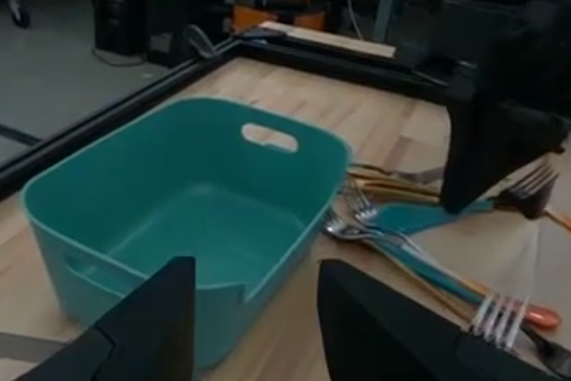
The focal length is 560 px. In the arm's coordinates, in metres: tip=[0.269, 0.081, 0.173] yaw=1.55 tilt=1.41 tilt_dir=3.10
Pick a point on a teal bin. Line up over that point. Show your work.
Teal bin: at (186, 187)
Where the gripper would land: below the picture
Gap right in the picture ≈ -0.021 m
Gap up in the picture ≈ 0.320 m
Picture right, in the arm's axes = (cos(yaw), sin(yaw)) = (cos(1.55), sin(1.55)) = (0.021, 1.000)
Picture up, in the arm's axes = (-sin(yaw), cos(yaw)) = (-1.000, 0.021)
Move = gap right × picture right + gap up × picture up = -0.021 × (0.021, 1.000) + 0.320 × (-1.000, 0.021) = (-0.320, -0.014) m
New position = tip + move = (0.269, 0.081) + (-0.320, -0.014) = (-0.051, 0.067) m
Distance to move = √((-0.320)² + (-0.014)²) = 0.320 m
Lined up to begin with (within 0.02 m)? 0.320 ≥ 0.02, so no
